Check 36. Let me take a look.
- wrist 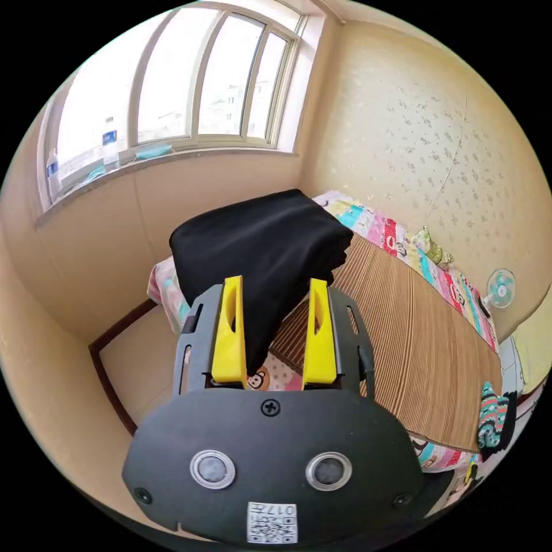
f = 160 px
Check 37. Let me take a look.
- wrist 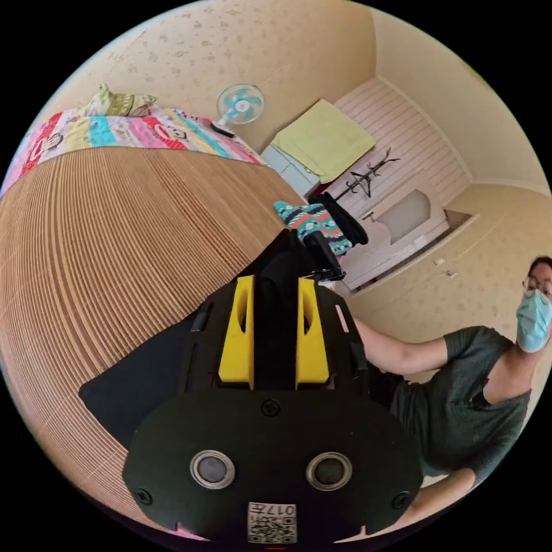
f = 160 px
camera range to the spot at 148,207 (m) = 0.31
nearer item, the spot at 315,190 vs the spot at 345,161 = spot at 345,161
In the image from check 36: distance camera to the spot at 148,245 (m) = 0.82
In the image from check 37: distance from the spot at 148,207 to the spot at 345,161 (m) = 2.57
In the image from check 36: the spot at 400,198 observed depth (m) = 1.36
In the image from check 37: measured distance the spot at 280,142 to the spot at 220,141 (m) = 1.55
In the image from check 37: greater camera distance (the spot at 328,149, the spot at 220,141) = spot at 328,149
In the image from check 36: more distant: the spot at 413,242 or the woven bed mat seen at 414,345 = spot at 413,242
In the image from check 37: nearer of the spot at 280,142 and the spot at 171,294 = spot at 171,294
